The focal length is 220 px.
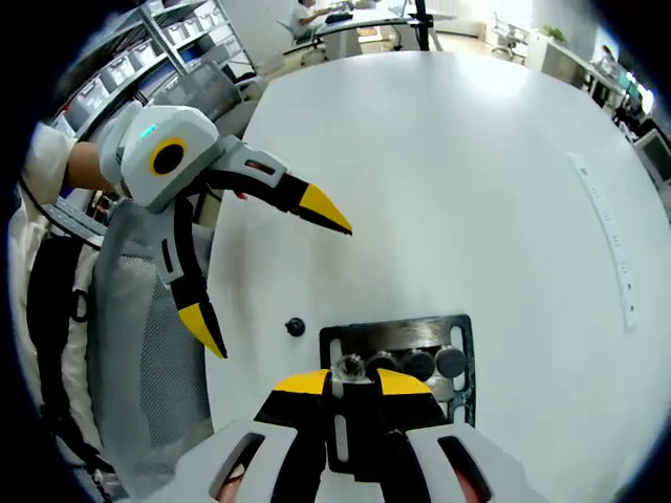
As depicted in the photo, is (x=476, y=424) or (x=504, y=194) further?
(x=504, y=194)

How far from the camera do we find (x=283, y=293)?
0.745 ft

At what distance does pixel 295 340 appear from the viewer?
209 mm

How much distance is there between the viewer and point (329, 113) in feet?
1.023

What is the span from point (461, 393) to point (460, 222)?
0.170 m

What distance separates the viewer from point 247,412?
193mm

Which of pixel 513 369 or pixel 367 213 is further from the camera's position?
pixel 367 213

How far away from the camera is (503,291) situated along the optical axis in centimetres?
18.0

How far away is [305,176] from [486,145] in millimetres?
260

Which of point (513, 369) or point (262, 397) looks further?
point (262, 397)

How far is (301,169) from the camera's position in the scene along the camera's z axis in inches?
10.95

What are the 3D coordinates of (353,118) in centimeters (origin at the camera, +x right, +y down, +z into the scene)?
(1.0, -23.4, 29.4)

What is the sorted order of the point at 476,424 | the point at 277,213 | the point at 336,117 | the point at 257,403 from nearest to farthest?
the point at 476,424 → the point at 257,403 → the point at 277,213 → the point at 336,117

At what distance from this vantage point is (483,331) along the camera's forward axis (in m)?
0.174

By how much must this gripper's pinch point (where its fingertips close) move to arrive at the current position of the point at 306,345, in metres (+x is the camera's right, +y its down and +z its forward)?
(-0.044, 0.015, 0.080)

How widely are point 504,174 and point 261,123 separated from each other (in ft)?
1.417

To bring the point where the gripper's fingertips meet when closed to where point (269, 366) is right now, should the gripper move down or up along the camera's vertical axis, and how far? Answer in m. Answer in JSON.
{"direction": "down", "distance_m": 0.042}

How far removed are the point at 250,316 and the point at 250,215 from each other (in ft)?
0.443

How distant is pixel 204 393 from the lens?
23.0 cm

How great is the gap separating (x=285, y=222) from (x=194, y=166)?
14.3 centimetres

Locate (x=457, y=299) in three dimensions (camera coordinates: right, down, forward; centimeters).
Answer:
(10.3, 3.0, 18.9)

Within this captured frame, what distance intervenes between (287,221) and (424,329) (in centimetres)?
19.2

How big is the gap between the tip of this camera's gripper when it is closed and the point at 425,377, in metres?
0.044

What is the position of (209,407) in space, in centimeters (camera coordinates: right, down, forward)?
(-19.7, 20.0, 22.4)

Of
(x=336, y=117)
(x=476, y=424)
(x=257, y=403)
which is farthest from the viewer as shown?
(x=336, y=117)

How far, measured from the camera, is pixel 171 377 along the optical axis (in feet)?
0.663

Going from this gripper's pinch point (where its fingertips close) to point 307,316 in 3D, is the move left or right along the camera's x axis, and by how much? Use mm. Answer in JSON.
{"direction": "left", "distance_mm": 44}
